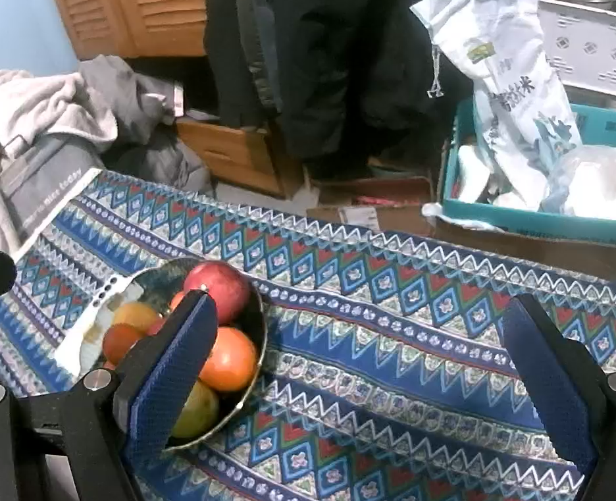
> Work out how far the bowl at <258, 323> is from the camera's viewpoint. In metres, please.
0.405 m, roughly.
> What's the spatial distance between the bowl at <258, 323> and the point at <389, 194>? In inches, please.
Somewhere around 22.7 in.
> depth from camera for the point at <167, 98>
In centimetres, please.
It's about 103.0 cm away.
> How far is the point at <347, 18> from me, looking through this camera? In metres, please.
0.515 m, roughly.
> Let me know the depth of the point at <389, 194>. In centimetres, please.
About 89.2 cm.
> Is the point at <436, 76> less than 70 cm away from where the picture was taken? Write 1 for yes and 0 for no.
1
